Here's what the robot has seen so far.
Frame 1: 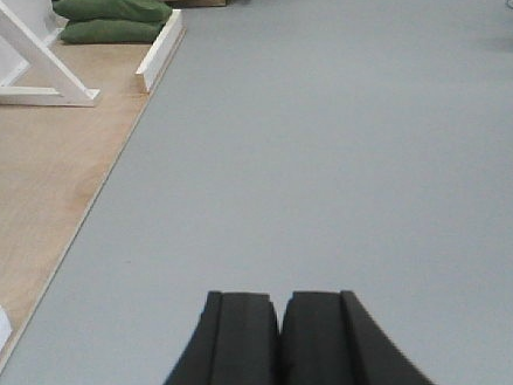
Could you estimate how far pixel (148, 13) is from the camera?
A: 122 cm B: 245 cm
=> B: 245 cm
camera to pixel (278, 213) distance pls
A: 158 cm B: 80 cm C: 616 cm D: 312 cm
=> A: 158 cm
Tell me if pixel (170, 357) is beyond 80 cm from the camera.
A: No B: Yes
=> B: Yes
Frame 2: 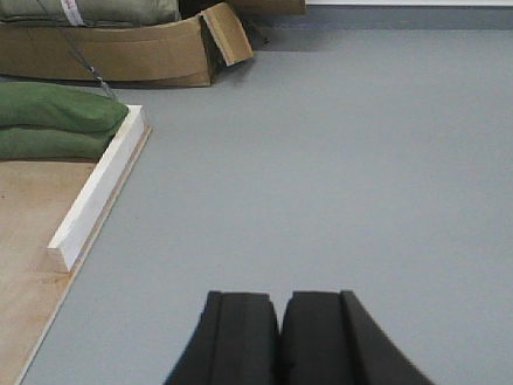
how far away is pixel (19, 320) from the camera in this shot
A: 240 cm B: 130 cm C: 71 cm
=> B: 130 cm
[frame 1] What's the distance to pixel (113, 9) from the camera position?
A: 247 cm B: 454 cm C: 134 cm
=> A: 247 cm
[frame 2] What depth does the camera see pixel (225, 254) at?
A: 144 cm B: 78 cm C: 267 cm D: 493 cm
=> A: 144 cm
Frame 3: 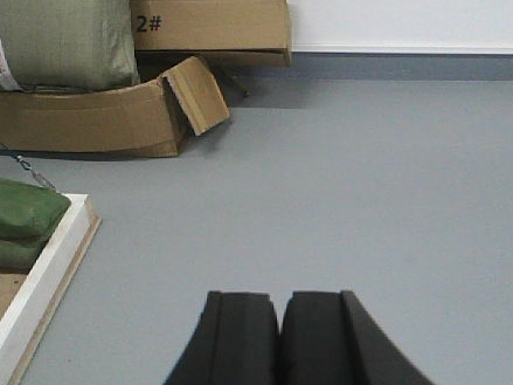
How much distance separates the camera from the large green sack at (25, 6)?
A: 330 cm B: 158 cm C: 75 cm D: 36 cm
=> B: 158 cm
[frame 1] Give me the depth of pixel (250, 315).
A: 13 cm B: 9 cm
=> A: 13 cm
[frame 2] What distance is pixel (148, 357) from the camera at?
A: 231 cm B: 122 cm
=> B: 122 cm
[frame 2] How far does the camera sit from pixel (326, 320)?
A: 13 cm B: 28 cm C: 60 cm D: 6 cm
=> A: 13 cm
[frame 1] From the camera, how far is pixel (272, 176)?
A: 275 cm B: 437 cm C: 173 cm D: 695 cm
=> C: 173 cm
